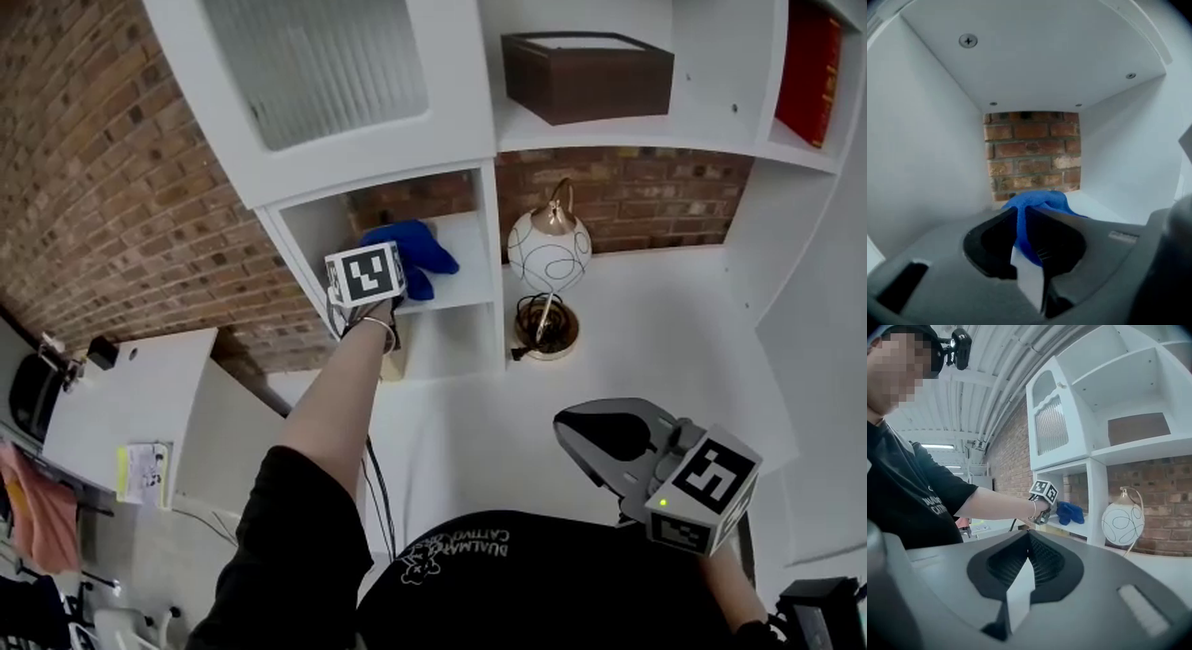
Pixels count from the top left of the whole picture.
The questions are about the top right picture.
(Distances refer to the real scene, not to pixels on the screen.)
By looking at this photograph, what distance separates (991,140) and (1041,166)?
192 millimetres

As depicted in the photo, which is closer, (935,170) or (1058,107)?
(935,170)

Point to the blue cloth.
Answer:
(1043, 202)

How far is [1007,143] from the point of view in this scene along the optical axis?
0.30 meters

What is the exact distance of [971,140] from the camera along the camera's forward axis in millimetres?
139

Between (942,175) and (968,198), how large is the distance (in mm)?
61

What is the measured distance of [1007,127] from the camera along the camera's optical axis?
0.974 feet

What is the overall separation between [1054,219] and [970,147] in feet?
0.48

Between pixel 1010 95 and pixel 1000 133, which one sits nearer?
pixel 1010 95

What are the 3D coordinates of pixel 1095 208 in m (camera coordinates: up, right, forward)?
(-0.100, 0.145, 0.178)

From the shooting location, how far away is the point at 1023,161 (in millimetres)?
322

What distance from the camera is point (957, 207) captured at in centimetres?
8.2

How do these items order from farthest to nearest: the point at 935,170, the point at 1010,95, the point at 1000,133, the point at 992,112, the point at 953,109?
the point at 1000,133
the point at 992,112
the point at 1010,95
the point at 953,109
the point at 935,170

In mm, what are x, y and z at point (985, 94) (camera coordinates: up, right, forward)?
(112, -69, 126)

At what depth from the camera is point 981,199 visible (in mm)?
156

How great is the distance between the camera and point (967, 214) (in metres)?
0.10

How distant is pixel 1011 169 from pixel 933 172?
0.27 meters

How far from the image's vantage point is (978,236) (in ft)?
0.14
